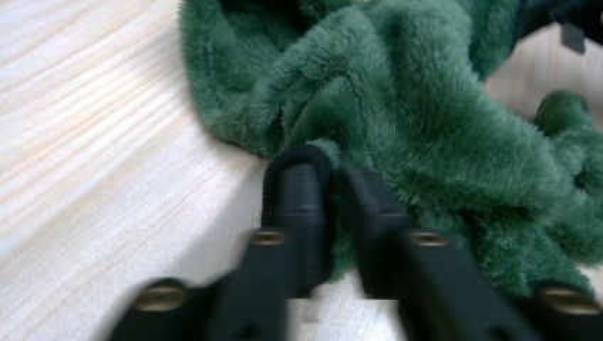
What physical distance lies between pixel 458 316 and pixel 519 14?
121mm

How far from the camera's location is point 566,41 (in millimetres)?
293

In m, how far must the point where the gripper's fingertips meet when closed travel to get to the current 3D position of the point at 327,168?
0.02

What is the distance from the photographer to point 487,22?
4.84 inches

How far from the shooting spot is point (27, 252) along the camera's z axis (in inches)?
4.13

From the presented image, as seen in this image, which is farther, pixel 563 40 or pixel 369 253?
pixel 563 40

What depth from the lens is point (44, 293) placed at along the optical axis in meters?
0.10

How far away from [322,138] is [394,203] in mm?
38

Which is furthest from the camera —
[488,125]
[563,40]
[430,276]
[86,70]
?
[563,40]

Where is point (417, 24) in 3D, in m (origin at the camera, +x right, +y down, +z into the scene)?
(0.040, -0.050, 0.105)

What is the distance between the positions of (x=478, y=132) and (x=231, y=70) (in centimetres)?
11.7

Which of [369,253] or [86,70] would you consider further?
[86,70]

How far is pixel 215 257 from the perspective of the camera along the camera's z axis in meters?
0.12

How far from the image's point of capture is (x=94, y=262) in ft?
0.35

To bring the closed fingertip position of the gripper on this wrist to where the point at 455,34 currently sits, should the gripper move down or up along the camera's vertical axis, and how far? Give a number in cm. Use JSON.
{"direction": "up", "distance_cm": 4.8}

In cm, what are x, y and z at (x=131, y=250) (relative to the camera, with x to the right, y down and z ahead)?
(-6.2, 3.0, 11.3)

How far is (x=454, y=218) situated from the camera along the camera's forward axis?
4.02 inches

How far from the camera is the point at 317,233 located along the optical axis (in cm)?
8.2

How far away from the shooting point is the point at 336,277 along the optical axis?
0.12m

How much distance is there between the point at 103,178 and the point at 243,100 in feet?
0.23

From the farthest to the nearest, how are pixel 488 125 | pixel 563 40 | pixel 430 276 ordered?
pixel 563 40 > pixel 488 125 > pixel 430 276

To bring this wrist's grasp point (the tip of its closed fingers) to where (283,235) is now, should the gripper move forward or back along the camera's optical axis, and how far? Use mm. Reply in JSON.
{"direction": "back", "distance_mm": 43}

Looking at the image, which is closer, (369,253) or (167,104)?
(369,253)

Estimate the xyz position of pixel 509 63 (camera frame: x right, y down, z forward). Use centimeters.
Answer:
(17.1, -8.7, 24.8)

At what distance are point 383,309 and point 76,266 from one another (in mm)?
115

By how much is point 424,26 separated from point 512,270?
0.09 m

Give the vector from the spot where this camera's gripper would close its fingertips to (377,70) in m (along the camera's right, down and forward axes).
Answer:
(0.018, -0.044, 0.003)
